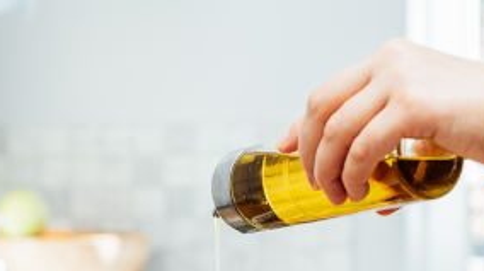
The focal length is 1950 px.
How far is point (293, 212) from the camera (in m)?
1.232
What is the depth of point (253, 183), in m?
1.230
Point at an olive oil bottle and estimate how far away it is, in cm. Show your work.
Pixel: (302, 203)
Edges: (213, 195), (457, 178)
Apparent span = √((457 - 213)² + (195 - 178)²) = 245 px
True span ≈ 15.4 cm
Distance = focal length × true span / apparent span = 1950 × 15.4 / 245 = 122.6 cm
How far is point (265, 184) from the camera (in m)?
1.230
